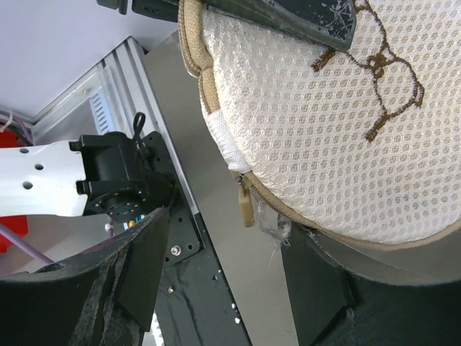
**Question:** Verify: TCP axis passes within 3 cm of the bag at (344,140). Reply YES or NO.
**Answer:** NO.

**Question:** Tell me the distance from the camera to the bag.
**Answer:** I'd estimate 11.1 cm.

